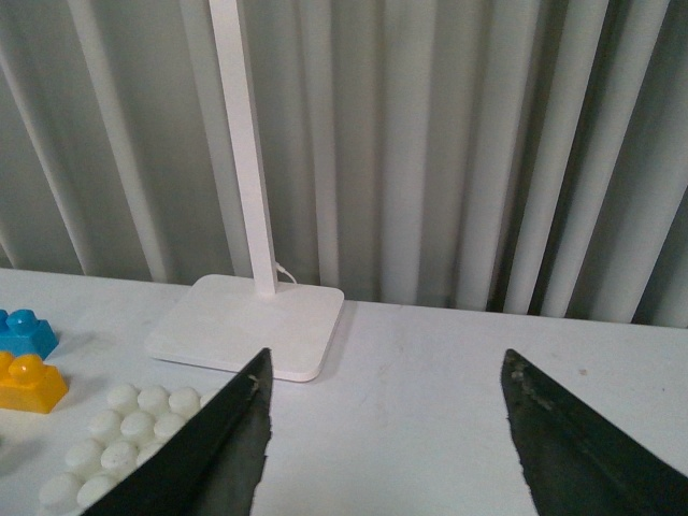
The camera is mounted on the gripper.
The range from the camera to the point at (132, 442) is 36.8 cm.
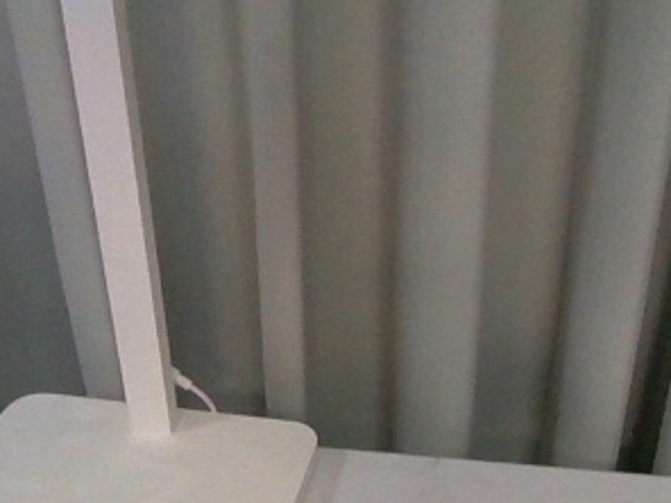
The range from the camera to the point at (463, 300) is 55.5 cm.
